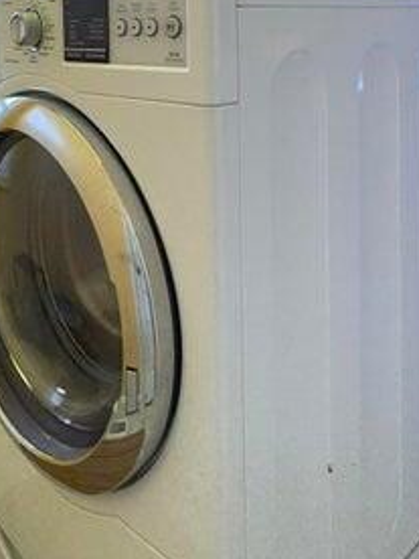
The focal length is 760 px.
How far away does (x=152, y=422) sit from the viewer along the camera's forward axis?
911 mm

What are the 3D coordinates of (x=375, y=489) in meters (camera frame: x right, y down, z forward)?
(0.24, 0.31, 1.22)

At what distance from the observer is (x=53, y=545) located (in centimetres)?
116

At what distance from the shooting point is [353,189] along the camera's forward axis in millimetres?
1060

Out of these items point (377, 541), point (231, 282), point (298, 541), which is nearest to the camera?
point (231, 282)

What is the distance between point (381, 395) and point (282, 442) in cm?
27

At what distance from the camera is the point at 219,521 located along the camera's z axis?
91 centimetres

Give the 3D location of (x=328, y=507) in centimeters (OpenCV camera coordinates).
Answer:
(16, 31, 111)

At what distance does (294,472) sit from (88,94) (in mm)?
550

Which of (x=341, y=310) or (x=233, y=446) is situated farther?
(x=341, y=310)

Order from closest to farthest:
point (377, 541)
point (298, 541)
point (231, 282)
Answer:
point (231, 282)
point (298, 541)
point (377, 541)

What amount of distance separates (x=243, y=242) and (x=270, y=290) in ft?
0.28

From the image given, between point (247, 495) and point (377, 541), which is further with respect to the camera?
point (377, 541)

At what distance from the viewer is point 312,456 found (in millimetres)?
1053

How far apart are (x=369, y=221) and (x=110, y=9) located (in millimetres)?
480

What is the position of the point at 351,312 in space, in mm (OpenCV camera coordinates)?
(191, 43, 1093)

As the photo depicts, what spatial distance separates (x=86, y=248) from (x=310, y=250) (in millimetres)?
326

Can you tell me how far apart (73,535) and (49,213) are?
0.47 m

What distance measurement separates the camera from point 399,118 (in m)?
1.16

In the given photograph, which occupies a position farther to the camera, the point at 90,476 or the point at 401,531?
the point at 401,531

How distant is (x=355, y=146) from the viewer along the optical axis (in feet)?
3.45

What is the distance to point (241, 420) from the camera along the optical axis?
91cm

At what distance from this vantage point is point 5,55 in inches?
41.4
